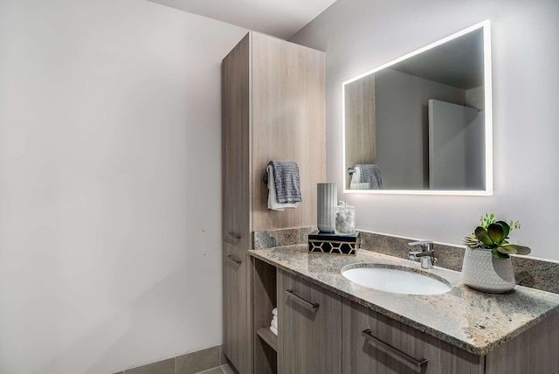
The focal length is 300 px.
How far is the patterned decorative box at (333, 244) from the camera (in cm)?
163.5
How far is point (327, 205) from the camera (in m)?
1.730
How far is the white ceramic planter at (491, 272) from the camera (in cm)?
101.4
